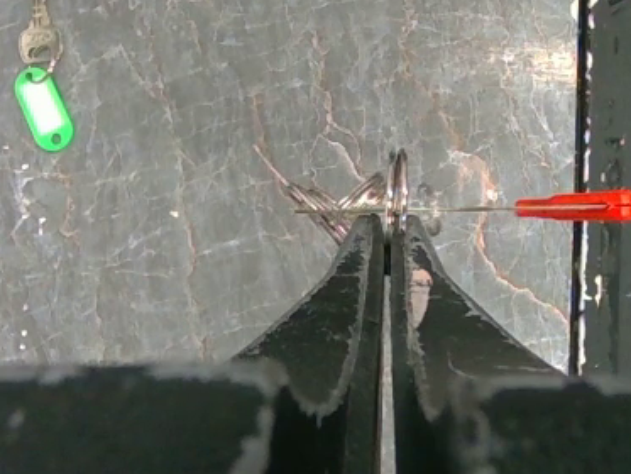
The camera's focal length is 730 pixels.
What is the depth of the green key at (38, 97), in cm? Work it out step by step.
Physical size ≈ 5.0 cm
Opposite edges: (26, 68), (60, 149)
Apparent size = √((60 − 26)² + (149 − 68)²) = 88 px
Depth = focal length × physical size / apparent size = 730 × 5.0 / 88 = 41.5 cm
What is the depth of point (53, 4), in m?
0.411
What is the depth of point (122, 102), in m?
0.402
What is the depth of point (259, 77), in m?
0.399
